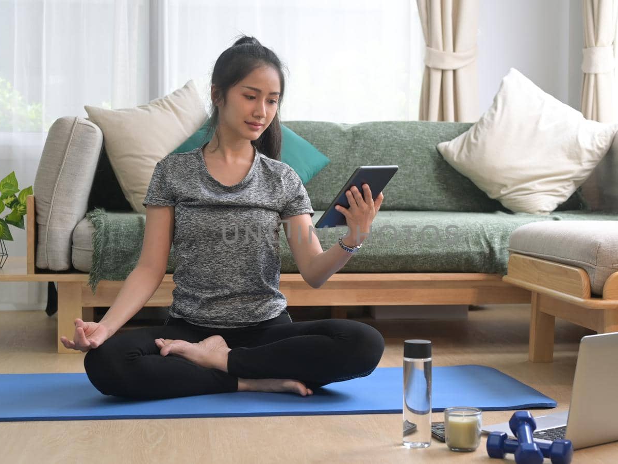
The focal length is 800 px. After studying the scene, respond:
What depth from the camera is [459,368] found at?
223 centimetres

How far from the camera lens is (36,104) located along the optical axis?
353cm

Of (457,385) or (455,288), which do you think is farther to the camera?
(455,288)

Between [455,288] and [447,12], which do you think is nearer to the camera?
[455,288]

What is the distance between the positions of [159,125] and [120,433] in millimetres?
1494

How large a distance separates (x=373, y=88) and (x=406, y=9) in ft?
1.31

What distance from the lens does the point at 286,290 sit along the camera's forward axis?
255cm

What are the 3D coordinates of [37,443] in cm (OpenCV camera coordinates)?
(-52, 41, 155)

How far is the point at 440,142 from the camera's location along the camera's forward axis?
10.6 ft

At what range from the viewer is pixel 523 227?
7.93ft

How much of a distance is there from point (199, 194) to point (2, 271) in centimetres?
102

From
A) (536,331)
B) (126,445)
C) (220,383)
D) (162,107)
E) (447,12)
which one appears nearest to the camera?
(126,445)

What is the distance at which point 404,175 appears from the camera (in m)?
3.15

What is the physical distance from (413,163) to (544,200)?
1.75 ft

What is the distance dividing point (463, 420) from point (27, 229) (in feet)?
5.04

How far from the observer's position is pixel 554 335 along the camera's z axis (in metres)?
2.62

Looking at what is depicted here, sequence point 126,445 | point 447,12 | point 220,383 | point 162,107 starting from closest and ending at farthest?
1. point 126,445
2. point 220,383
3. point 162,107
4. point 447,12

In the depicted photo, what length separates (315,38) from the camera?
3.69 m

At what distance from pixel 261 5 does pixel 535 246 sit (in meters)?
1.94

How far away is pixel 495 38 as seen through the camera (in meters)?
3.86

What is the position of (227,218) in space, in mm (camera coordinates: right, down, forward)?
(-197, -32, 1927)

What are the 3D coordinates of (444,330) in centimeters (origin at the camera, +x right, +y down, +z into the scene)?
(51, 37, 301)

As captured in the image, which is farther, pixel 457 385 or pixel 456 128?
pixel 456 128
